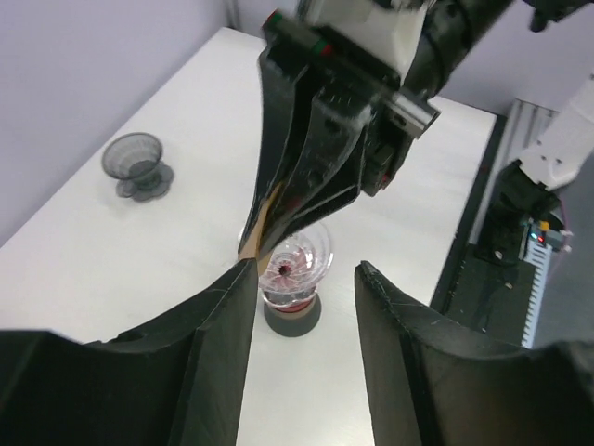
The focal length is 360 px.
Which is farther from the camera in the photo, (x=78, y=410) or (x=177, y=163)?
(x=177, y=163)

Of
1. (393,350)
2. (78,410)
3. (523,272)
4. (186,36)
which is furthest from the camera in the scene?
(186,36)

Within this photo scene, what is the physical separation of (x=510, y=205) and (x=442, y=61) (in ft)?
1.603

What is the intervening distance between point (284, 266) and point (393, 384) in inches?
15.18

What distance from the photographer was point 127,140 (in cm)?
65.6

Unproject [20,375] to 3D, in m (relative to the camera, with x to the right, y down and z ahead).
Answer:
(-0.026, 0.014, 0.033)

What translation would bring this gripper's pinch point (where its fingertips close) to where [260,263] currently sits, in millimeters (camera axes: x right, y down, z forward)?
(-26, 5, 72)

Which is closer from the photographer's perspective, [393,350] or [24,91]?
[393,350]

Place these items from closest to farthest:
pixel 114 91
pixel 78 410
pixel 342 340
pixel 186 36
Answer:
pixel 78 410 < pixel 342 340 < pixel 114 91 < pixel 186 36

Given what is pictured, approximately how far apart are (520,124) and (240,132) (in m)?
0.585

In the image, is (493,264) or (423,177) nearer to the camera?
(493,264)

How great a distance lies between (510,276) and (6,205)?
86.5 centimetres

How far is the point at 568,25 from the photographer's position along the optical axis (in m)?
0.635

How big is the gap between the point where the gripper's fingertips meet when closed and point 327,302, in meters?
0.444

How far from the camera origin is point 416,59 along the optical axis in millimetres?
162

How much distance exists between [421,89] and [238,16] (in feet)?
3.117

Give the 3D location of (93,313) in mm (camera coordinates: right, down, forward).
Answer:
(-334, 144, 576)

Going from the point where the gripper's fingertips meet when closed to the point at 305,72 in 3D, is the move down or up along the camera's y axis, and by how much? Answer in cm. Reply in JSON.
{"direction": "up", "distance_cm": 7.8}

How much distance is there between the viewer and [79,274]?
2.000 ft

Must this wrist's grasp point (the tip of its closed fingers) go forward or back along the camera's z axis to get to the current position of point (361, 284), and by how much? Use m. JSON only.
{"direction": "back", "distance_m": 0.019}

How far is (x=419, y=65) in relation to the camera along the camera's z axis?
0.537ft

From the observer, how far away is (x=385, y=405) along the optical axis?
9.1 centimetres

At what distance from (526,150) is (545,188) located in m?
0.059

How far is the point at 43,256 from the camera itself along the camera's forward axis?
627 mm

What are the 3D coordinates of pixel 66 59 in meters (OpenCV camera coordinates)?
(-0.407, -0.284, 0.620)

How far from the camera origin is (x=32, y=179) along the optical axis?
0.650 metres

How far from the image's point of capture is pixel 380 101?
0.134 metres
